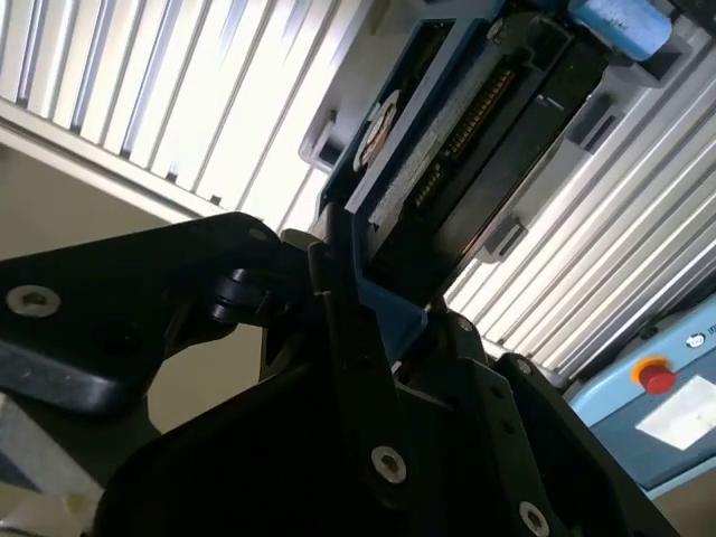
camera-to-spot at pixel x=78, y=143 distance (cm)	36.0
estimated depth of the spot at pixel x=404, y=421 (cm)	7.3
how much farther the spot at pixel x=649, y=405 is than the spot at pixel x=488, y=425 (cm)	38.1
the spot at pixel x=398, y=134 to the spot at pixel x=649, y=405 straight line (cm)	47.0
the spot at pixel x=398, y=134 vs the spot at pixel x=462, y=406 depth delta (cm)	5.8
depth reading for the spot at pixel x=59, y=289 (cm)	7.0
